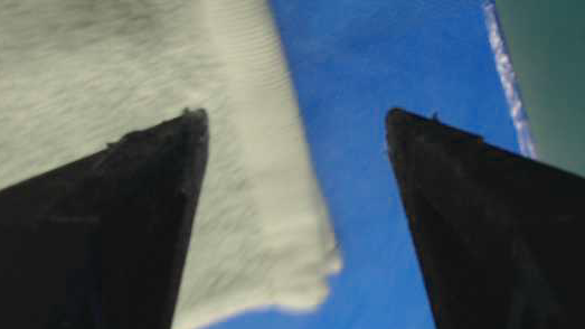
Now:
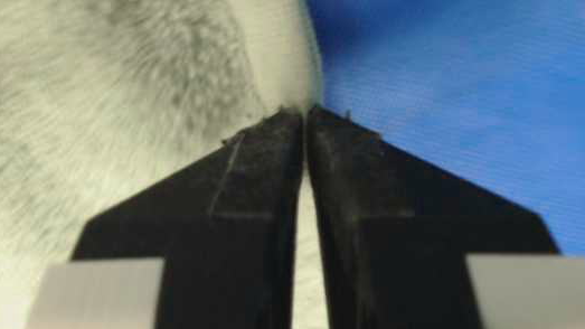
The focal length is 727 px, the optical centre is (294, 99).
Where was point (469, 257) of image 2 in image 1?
on the gripper
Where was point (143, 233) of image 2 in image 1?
on the gripper
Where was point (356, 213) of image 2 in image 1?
on the gripper
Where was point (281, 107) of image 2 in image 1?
moved
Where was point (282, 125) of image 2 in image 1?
on the gripper
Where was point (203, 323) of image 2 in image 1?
on the gripper
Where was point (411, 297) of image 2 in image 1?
on the gripper
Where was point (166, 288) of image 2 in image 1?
on the gripper
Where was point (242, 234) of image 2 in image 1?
on the gripper
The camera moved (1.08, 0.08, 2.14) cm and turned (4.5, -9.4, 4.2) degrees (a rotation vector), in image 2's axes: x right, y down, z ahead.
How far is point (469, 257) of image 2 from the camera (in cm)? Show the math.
Match in image 1: it moves with the camera, so can't triangulate
Depth ≈ 8.1 cm
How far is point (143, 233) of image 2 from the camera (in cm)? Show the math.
Match in image 1: it moves with the camera, so can't triangulate
Depth ≈ 8.6 cm
